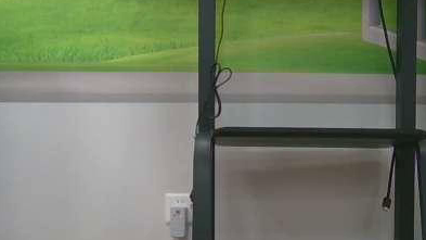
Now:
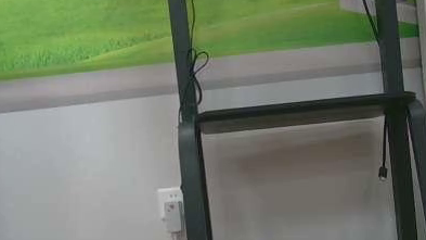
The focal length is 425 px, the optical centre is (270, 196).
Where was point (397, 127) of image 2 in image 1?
[405, 161]
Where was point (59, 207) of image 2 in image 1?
[67, 200]
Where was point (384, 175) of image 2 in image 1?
[387, 205]
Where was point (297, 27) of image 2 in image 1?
[319, 53]
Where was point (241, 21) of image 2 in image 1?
[265, 40]
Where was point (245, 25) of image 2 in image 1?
[269, 45]
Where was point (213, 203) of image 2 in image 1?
[218, 213]
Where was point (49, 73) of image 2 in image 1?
[73, 69]
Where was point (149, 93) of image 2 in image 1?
[168, 100]
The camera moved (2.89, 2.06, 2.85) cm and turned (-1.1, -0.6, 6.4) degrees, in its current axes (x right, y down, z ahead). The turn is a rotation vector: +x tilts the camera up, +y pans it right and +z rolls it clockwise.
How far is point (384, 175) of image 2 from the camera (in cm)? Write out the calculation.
In image 1: (387, 205)
Lens distortion: small
Corrected for the turn = (387, 205) rotated by (1.1, 0.6, -6.4) degrees = (392, 183)
Shift in x = 392 - 384 = 8 px, too small to triangulate
Estimated depth: about 105.9 cm
